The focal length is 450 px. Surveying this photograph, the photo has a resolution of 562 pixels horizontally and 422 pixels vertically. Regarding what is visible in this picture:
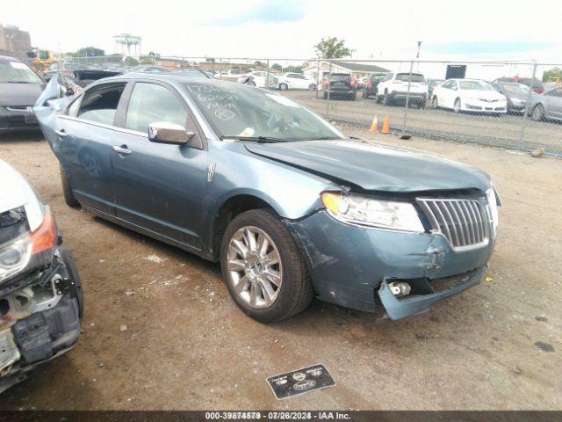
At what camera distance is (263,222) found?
2.92 metres

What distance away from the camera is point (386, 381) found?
8.58ft

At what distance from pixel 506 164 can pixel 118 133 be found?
299 inches

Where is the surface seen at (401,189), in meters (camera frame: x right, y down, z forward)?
(0.70, -0.13, 2.64)

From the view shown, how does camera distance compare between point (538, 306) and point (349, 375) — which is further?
point (538, 306)

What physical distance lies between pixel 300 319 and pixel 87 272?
1908 millimetres

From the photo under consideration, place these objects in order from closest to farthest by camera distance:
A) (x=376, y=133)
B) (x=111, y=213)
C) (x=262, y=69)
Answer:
(x=111, y=213) < (x=376, y=133) < (x=262, y=69)

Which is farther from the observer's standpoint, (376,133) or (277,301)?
(376,133)

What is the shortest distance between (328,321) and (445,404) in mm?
986

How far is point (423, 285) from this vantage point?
8.84 ft

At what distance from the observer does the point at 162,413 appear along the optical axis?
7.57 feet

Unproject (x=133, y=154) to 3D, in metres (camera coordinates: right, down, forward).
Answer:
(-1.26, -0.48, 3.86)

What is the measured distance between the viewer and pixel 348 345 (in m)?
2.95

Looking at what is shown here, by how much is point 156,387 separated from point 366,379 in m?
1.19

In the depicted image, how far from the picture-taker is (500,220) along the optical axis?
560 centimetres

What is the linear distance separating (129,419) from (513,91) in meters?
17.1

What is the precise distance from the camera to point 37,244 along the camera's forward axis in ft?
6.82

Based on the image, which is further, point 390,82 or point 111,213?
point 390,82

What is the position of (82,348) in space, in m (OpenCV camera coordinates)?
(-1.24, 0.86, 2.82)

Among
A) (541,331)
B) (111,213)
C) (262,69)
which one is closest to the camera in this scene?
(541,331)

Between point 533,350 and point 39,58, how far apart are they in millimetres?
38852

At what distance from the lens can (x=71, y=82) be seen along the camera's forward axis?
888 cm

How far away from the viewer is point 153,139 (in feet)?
11.0
